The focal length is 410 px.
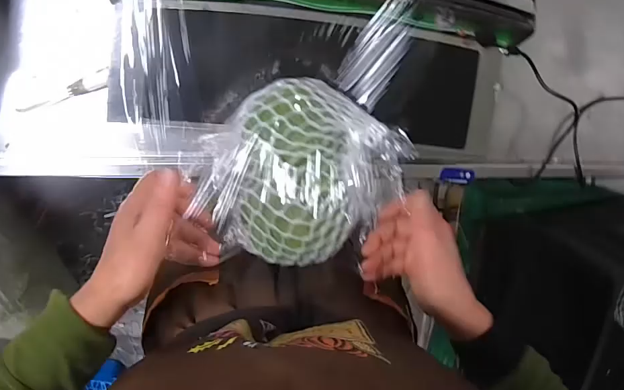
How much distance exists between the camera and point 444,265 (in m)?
0.350

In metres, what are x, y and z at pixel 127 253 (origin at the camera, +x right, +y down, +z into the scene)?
(-0.144, 0.048, 0.300)

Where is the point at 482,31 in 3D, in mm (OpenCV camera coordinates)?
(212, -195, 444)

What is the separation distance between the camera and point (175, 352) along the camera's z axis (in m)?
0.237

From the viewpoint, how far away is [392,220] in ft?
1.359

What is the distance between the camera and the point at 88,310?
0.958ft

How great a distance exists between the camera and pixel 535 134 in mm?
640

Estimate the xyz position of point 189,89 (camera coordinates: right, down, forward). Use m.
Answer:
(-0.184, -0.158, 0.585)

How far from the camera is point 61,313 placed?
280mm

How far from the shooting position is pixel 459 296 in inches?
13.62

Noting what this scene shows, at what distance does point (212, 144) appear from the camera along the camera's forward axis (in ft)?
1.272

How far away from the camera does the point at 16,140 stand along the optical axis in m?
0.508
